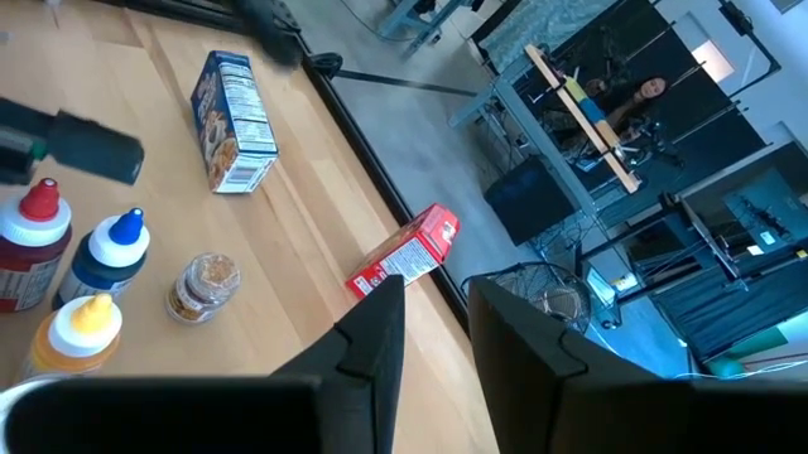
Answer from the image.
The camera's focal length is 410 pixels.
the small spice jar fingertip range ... 9.5 in
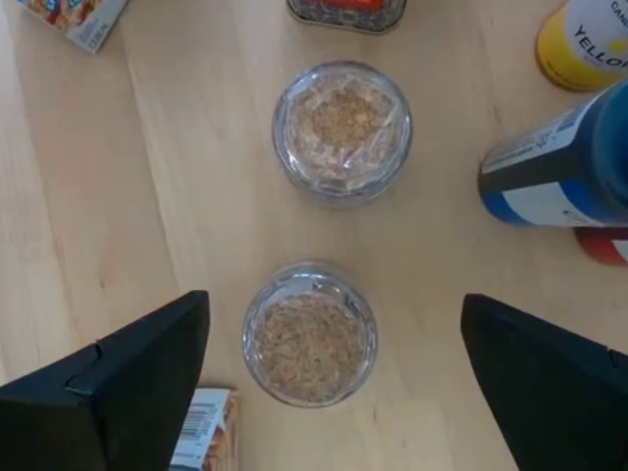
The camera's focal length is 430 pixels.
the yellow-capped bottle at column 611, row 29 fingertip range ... 4.6 in
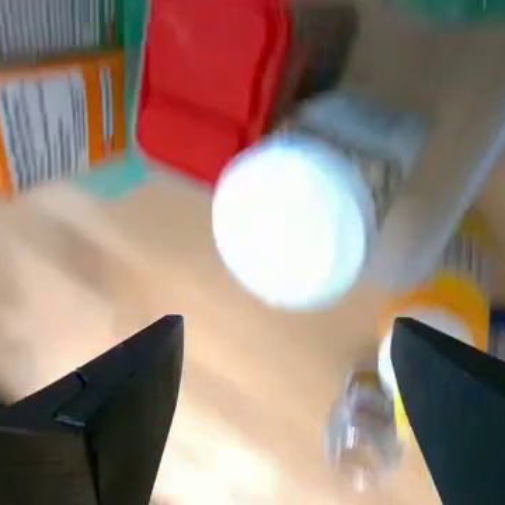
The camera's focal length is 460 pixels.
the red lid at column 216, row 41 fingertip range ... 3.5 in
